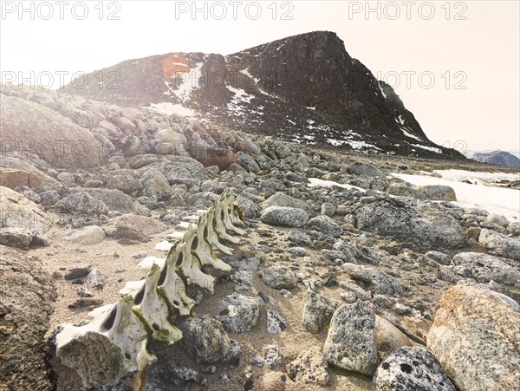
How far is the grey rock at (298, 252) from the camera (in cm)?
399.9
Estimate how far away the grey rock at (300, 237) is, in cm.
443.4
